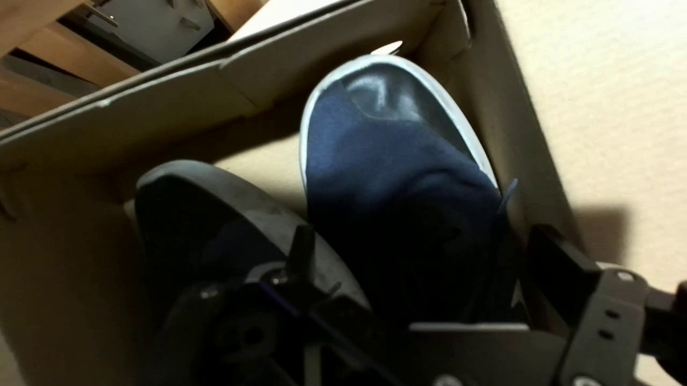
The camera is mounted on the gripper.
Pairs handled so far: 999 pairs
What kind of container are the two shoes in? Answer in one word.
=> Box
I'd like the distance from the camera to the dark shoe at pixel (185, 231). Give it in inches.
=> 8 inches
Which of these is closer to the viewer: pixel (26, 142) or the navy fabric shoe at pixel (400, 171)?
=> pixel (26, 142)
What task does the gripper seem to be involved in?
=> It seems to be putting shoes into a cardboard box or taking them out.
Work out how much farther pixel (157, 64) lies from the camera than pixel (584, 175) does. Give it in inches.
=> 28 inches
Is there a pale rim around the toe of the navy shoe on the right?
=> Yes, a pale rim runs around the toe of that shoe.
For my depth test, please say which of pixel (77, 359) and pixel (298, 276) is the farther object.
=> pixel (77, 359)
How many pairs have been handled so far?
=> So far, 999 pairs have been handled.
